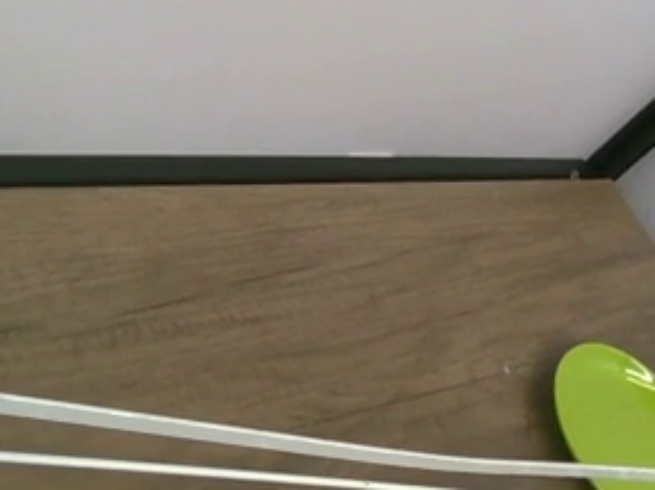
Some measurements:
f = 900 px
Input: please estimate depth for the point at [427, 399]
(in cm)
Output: Approximately 56.2 centimeters.
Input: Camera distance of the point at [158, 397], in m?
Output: Looks like 0.458 meters.
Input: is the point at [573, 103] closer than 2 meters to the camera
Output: Yep
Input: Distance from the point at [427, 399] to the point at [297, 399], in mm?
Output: It's about 99 millimeters.
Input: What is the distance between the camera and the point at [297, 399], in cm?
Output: 50.5 centimeters or so.
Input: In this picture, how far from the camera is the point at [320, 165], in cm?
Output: Its depth is about 67.7 centimeters.
